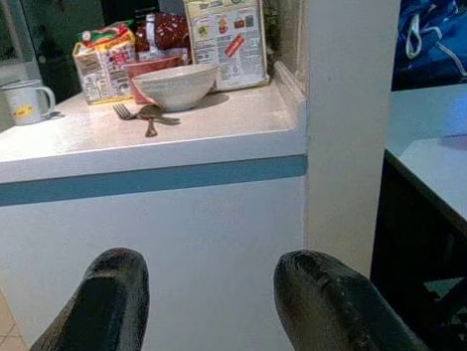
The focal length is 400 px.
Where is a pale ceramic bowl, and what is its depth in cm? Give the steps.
Position in the image: (163, 91)
Edge pixels: (144, 95), (214, 82)
Size in the image = √((214 - 144)² + (95 - 82)²) = 71 px
True size ≈ 12.3 cm
Depth = focal length · true size / size in the image = 400 · 12.3 / 71 = 69.3 cm
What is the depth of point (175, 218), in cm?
60.4
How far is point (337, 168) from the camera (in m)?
0.51
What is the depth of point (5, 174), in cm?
59.2
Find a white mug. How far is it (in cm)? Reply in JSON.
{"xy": [30, 107], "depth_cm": 82.4}
